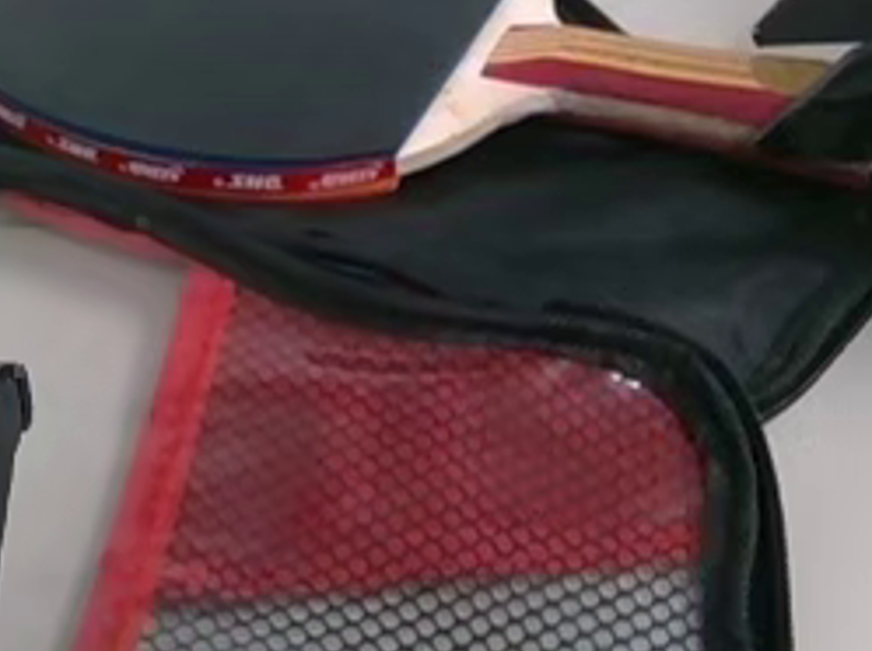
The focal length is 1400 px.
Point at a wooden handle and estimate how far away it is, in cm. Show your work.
Pixel: (548, 57)
Edges: (493, 54), (795, 95)
Size in pixels = √((795 − 493)² + (95 − 54)²) = 305 px
True size ≈ 7.3 cm
Distance = focal length × true size ÷ size in pixels = 1400 × 7.3 ÷ 305 = 33.5 cm
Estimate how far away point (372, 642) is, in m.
0.23
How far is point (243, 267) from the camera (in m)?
0.29
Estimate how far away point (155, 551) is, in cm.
24.7
